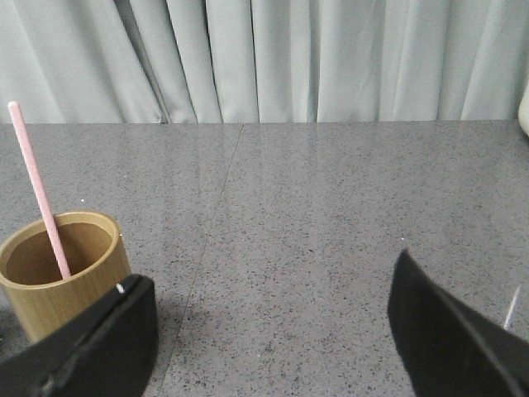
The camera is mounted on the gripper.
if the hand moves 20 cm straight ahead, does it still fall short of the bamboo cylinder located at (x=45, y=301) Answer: no
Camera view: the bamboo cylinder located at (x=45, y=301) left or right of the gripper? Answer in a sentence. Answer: To reach the bamboo cylinder located at (x=45, y=301), the hand has to go left.
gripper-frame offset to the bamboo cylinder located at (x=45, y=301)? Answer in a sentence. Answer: The TCP reaches the bamboo cylinder located at (x=45, y=301) after a tool-frame translation of 14.1 cm to the left, 8.7 cm down and 11.9 cm forward.
